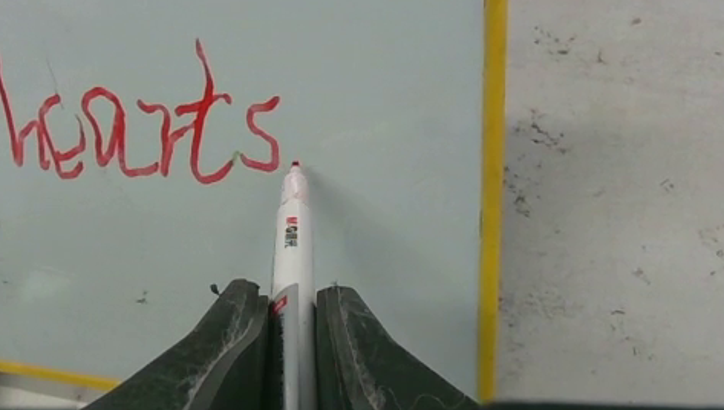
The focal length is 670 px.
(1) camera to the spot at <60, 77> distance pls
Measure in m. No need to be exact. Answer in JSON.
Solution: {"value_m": 0.23}
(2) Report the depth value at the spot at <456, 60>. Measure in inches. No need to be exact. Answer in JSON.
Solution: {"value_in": 8}
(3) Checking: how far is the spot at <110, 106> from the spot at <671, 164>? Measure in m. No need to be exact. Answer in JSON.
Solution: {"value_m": 0.25}
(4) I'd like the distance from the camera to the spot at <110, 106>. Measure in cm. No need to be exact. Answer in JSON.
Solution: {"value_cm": 23}
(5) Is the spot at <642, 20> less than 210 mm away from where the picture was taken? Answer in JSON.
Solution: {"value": false}
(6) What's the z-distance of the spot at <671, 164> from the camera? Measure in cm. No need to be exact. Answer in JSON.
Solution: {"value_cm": 32}
